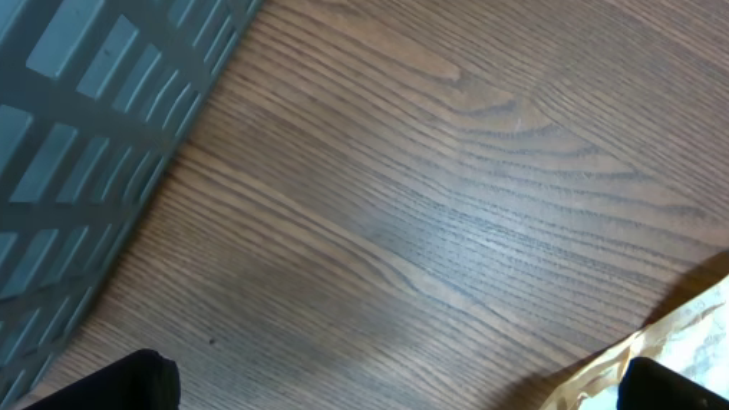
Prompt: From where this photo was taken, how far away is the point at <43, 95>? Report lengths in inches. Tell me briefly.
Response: Somewhere near 5.3 inches.

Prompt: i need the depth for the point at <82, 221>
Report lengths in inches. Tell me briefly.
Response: Around 8.0 inches.

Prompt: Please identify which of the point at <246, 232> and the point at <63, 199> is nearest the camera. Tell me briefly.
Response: It's the point at <63, 199>.

